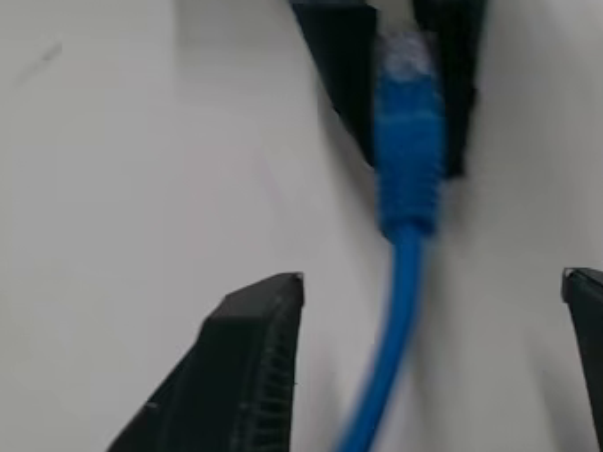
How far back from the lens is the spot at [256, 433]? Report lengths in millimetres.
69

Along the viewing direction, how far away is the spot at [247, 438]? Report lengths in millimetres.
67

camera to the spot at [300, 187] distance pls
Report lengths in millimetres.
160

